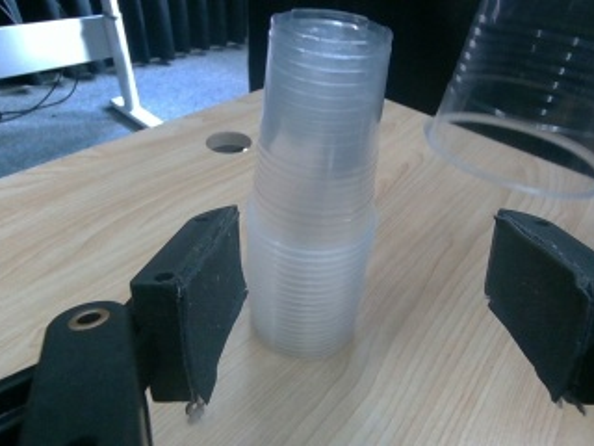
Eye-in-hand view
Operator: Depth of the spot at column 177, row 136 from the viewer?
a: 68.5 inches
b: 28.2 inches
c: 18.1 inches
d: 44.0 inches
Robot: c
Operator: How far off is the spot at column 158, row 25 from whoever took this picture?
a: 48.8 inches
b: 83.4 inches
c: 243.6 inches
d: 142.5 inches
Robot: b
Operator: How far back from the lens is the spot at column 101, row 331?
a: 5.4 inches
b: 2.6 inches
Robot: b
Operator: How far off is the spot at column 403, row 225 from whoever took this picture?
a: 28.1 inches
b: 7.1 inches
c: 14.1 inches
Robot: c
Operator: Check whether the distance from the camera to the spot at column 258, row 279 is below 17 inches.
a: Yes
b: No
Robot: a
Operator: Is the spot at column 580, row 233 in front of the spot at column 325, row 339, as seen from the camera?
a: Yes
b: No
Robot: b
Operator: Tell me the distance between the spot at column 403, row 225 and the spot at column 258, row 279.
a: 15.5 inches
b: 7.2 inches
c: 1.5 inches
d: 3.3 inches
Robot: b
